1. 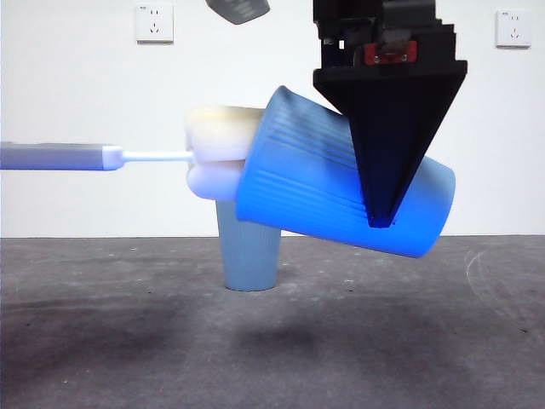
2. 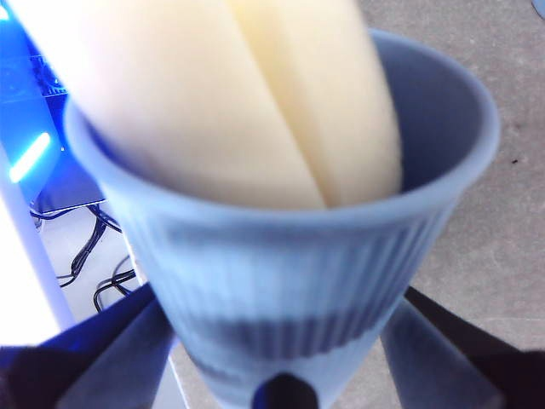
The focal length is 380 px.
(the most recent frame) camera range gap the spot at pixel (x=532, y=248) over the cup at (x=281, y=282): 22.5 centimetres
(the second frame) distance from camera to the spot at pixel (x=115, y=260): 86.1 centimetres
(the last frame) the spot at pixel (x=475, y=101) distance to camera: 7.6 centimetres
